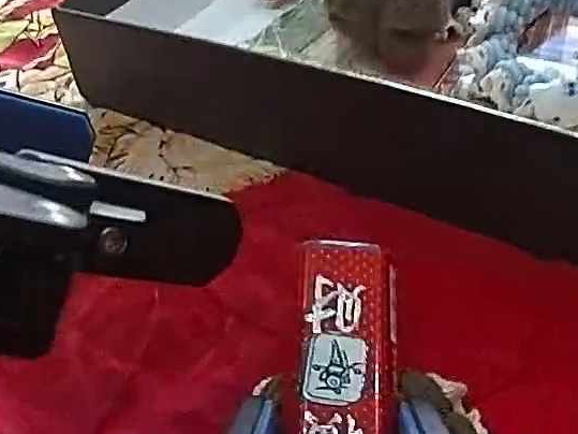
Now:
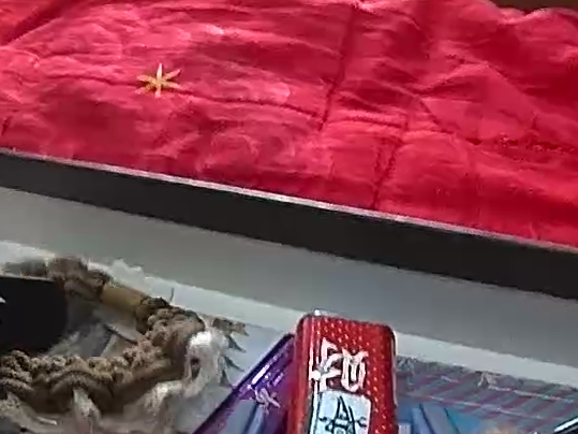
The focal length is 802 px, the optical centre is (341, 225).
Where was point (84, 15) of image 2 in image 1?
out of view
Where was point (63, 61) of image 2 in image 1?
out of view
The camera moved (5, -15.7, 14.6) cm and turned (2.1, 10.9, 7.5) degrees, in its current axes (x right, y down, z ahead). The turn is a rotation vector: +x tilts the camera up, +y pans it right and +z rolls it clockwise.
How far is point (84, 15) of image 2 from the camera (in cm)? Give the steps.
Match in image 1: out of view, so can't triangulate
Estimated depth ≈ 38.9 cm
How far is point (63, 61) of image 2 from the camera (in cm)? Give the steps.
Match in image 1: out of view, so can't triangulate
Estimated depth ≈ 34.9 cm
